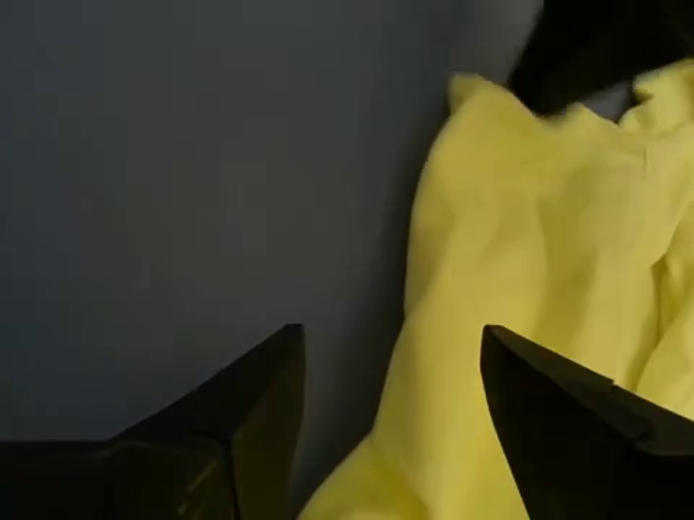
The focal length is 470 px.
[request] What depth would a depth sensor at the camera report for pixel (252, 278)?
[reply] 146mm
[request] What depth would a depth sensor at the camera report for pixel (55, 46)?
[reply] 131mm
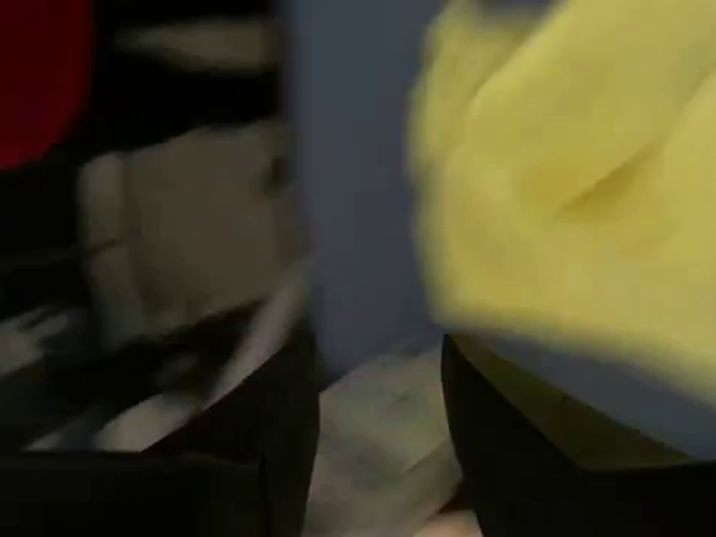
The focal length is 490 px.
[request] What depth would a depth sensor at the camera report for pixel (469, 457)?
[reply] 89mm
[request] What depth would a depth sensor at the camera report for pixel (357, 306)?
[reply] 411mm
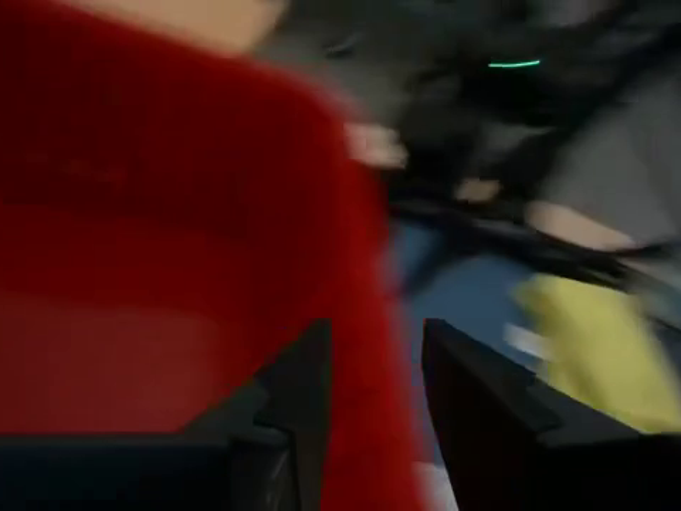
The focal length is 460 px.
[request] What depth would a depth sensor at the camera report for pixel (599, 263)?
[reply] 702mm
[request] What depth would a depth sensor at the camera report for pixel (490, 39)?
[reply] 321mm
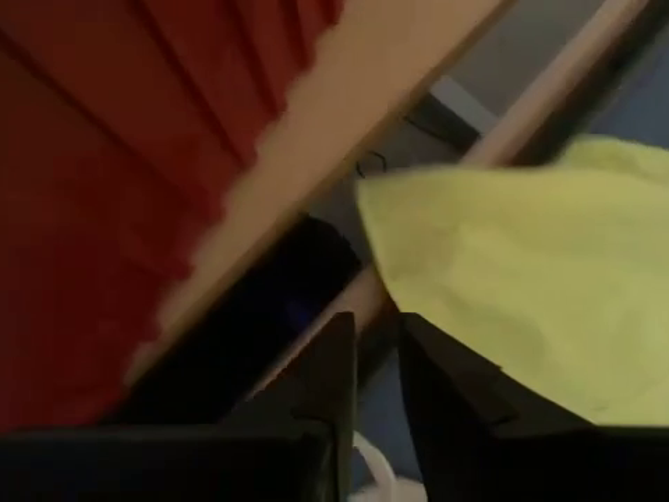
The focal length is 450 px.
[request] What depth would a depth sensor at the camera report for pixel (551, 280)?
[reply] 247mm
[request] What depth would a depth sensor at the camera report for pixel (290, 211)?
[reply] 239mm
